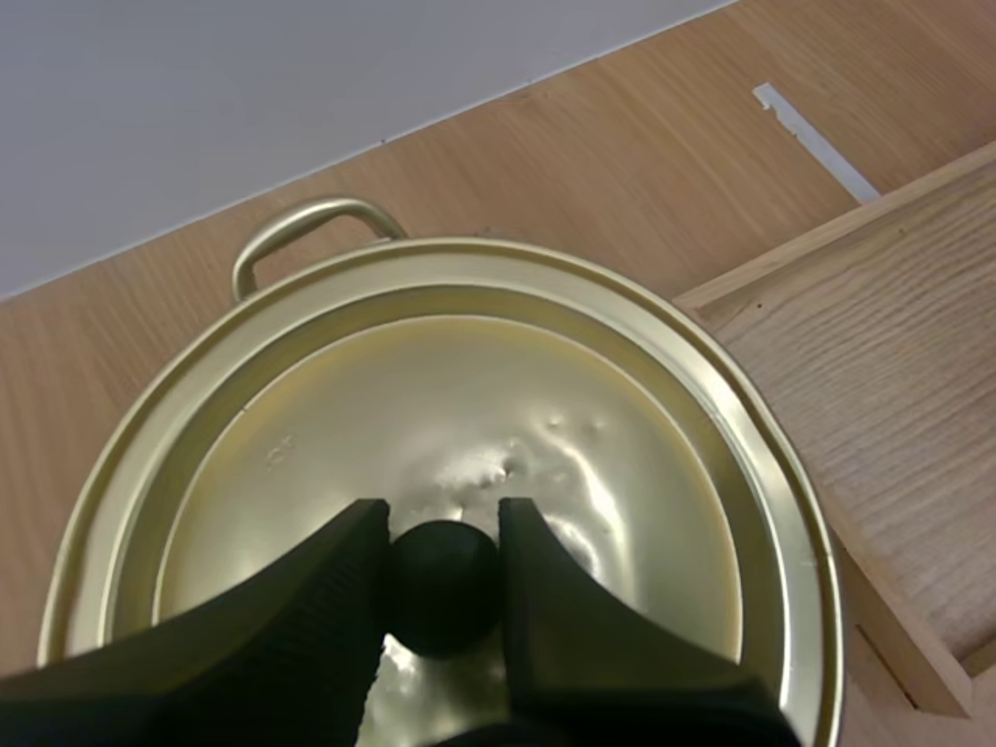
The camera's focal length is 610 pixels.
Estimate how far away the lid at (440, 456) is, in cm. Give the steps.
Physical size ~ 17.8 cm
Endpoints: (121, 423), (813, 495)
Apparent size = sqrt((813 - 121)**2 + (495 - 423)**2) = 696 px
Depth = focal length * physical size / apparent size = 610 * 17.8 / 696 = 15.6 cm
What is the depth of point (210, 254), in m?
0.27
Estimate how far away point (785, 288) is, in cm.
25.0
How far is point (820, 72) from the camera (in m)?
0.31
